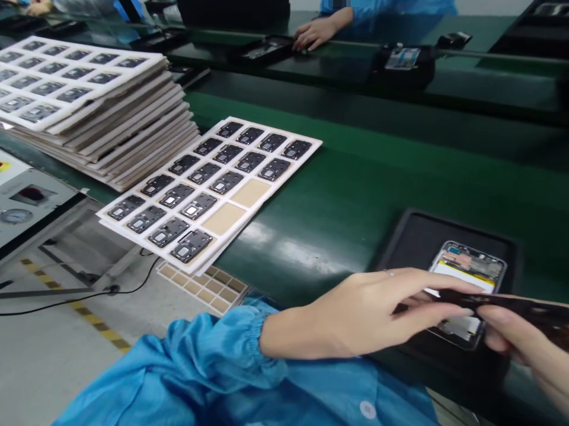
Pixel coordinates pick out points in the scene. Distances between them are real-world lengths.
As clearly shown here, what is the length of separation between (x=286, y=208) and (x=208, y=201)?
14.6cm

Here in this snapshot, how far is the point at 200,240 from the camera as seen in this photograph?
305 millimetres

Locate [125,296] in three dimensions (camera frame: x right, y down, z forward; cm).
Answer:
(-85.2, 59.3, 91.9)

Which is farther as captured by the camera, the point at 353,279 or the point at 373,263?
the point at 373,263

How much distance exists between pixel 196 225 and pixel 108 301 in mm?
1161

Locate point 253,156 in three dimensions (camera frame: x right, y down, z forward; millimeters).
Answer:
(-67, -156, 400)

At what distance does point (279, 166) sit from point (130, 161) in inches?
11.59

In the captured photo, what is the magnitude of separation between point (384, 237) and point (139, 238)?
417 millimetres

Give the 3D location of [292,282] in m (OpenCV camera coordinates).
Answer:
(0.011, 0.143, 0.296)

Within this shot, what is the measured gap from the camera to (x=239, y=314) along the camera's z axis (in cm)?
22.9

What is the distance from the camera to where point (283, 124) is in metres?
0.500

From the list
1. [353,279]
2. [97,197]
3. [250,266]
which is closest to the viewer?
[353,279]

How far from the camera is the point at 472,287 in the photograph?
171 mm

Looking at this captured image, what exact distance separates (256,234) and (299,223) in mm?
79

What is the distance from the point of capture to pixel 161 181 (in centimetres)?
37.0

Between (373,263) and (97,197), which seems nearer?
(373,263)

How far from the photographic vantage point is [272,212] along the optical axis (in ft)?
1.134

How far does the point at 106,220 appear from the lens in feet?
1.062

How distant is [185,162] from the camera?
1.296 feet

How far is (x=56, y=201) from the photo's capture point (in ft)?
1.560

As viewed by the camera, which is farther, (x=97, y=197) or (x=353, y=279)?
(x=97, y=197)

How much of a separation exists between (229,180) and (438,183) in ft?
1.275

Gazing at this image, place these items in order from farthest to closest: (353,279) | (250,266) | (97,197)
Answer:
(97,197)
(250,266)
(353,279)
